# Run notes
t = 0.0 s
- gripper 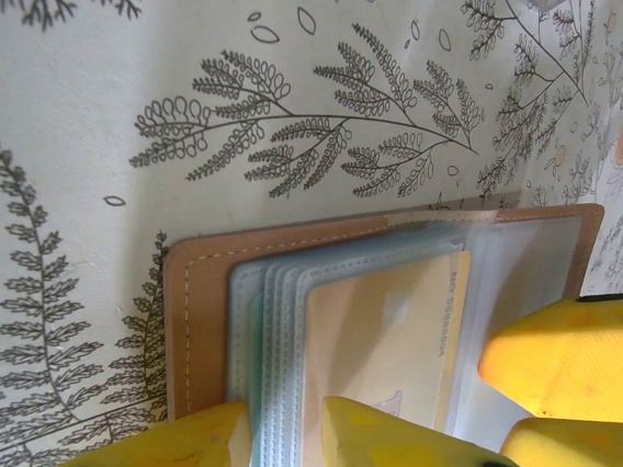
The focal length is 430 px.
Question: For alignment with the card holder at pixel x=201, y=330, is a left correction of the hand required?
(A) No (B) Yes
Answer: B

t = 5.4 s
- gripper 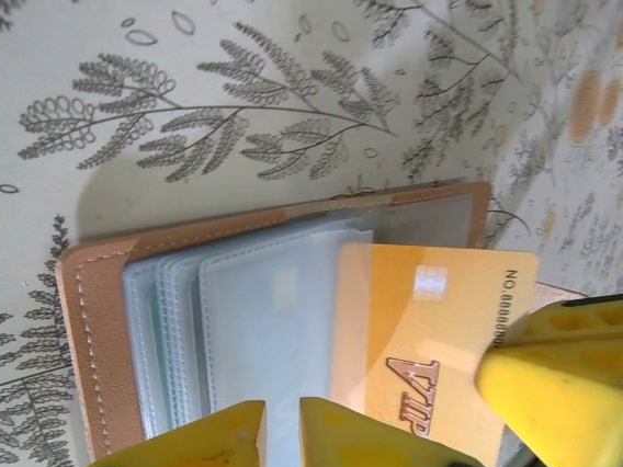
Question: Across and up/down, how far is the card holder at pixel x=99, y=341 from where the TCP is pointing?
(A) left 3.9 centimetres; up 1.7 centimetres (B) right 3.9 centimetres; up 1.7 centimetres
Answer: A

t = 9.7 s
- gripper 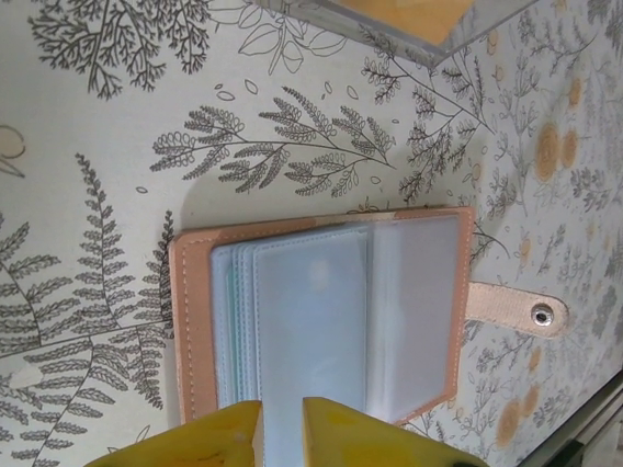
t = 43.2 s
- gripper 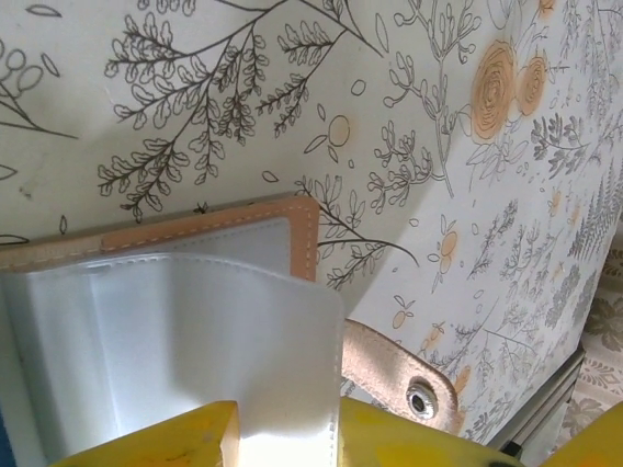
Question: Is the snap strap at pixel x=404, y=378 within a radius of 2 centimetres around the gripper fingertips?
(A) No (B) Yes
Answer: A

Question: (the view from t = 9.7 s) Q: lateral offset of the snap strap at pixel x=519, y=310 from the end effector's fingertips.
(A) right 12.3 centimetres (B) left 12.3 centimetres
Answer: A

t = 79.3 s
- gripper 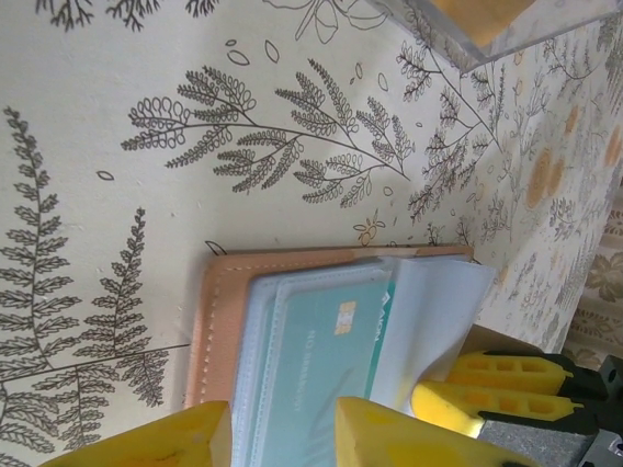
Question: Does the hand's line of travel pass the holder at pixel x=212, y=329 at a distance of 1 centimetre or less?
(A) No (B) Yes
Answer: A

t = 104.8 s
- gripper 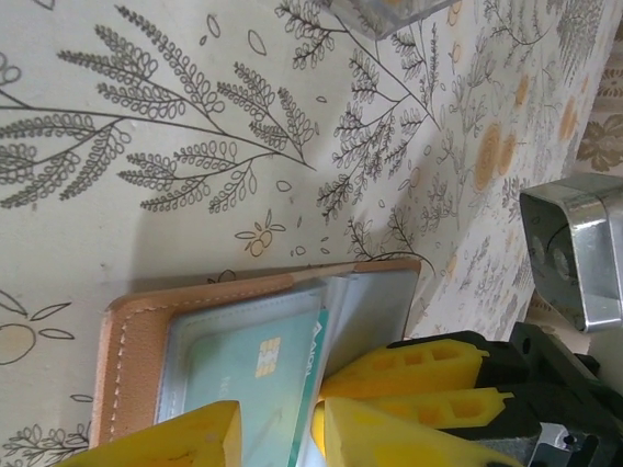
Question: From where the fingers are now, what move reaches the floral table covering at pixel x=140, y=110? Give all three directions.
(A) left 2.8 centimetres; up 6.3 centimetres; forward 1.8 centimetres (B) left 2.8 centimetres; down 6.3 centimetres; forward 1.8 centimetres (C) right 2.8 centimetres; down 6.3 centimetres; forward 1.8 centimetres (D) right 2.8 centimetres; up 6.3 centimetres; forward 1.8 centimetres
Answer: A

